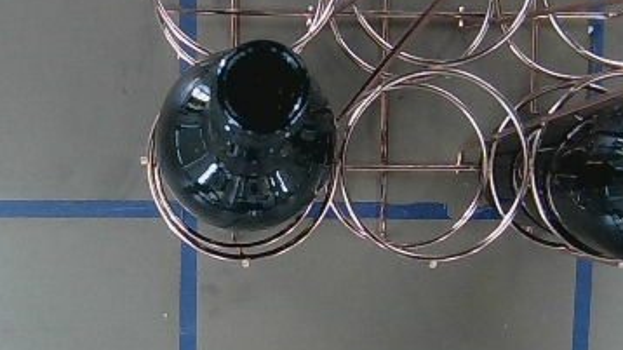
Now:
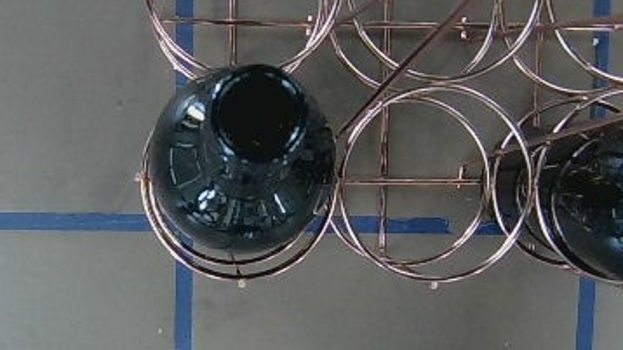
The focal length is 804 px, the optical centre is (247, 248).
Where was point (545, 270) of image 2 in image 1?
[542, 252]
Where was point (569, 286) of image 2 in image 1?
[566, 269]
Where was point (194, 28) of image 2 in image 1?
[197, 18]
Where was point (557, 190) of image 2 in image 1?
[552, 171]
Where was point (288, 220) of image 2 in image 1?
[289, 198]
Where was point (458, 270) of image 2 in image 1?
[456, 250]
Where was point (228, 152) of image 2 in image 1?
[233, 123]
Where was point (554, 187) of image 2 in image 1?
[549, 168]
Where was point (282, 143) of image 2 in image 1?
[285, 114]
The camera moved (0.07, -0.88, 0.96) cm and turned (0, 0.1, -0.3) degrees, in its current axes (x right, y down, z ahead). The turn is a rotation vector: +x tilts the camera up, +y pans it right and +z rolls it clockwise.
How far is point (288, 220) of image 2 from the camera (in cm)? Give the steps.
Same point in image 1: (289, 198)
Lens distortion: small
Corrected for the turn = (289, 198) rotated by (0, -0.1, 0.3) degrees = (288, 198)
Parallax in y = 198 - 220 = -22 px
Pixels from centre = 198 - 248 = -50 px
Depth = (focal length * move down - pixels from centre * move ahead) / parallax = (804 * (-0.88) - (-50) * 0.96) / (-22) = (-707.52 - (-48)) / (-22) = -659.52 / (-22) = 30.0 cm
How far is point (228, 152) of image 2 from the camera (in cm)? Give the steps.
Same point in image 1: (233, 123)
Lens distortion: small
Corrected for the turn = (233, 123) rotated by (0, -0.1, 0.3) degrees = (232, 123)
Parallax in y = 123 - 152 = -29 px
Pixels from centre = 123 - 248 = -125 px
Depth = (focal length * move down - pixels from centre * move ahead) / parallax = (804 * (-0.88) - (-125) * 0.96) / (-29) = (-707.52 - (-120)) / (-29) = -587.52 / (-29) = 20.3 cm
